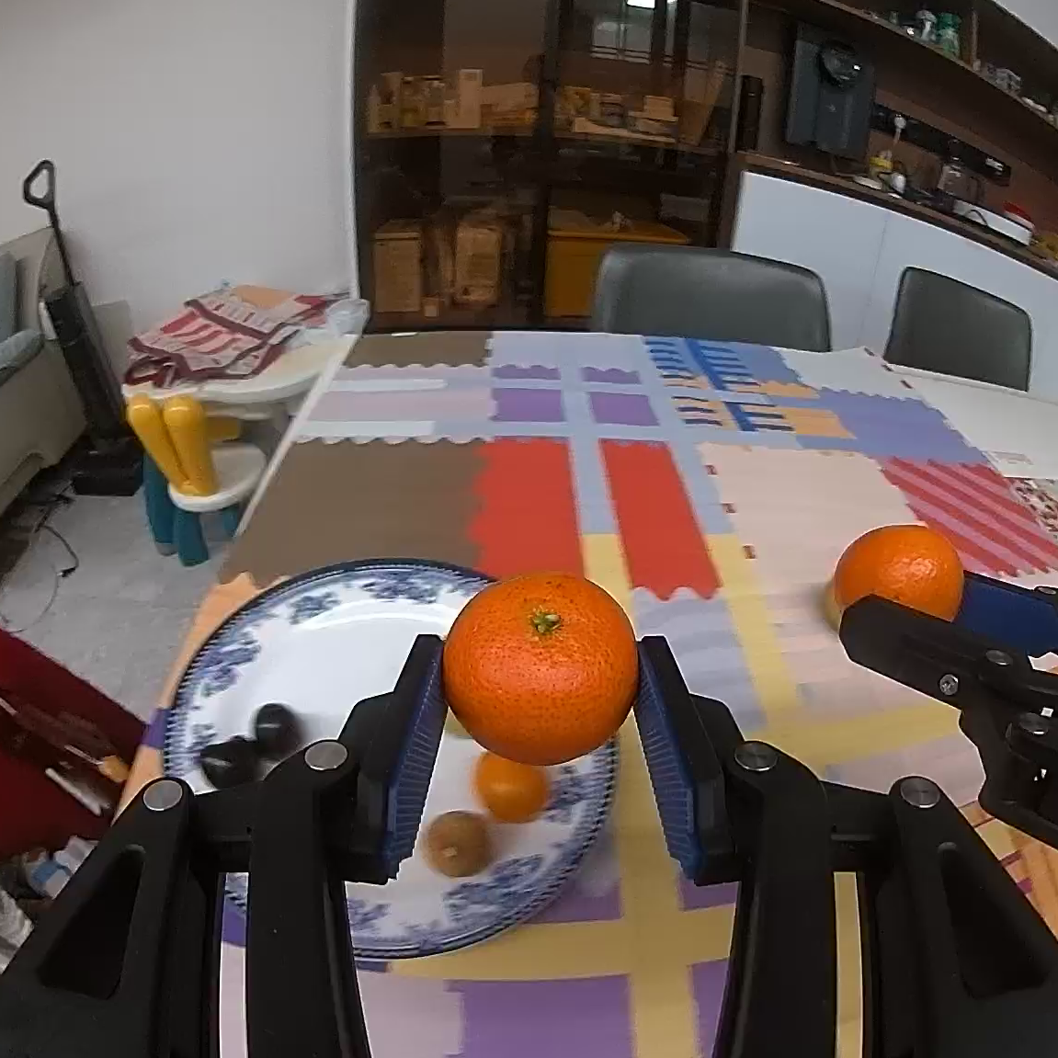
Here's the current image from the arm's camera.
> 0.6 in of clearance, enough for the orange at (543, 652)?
No
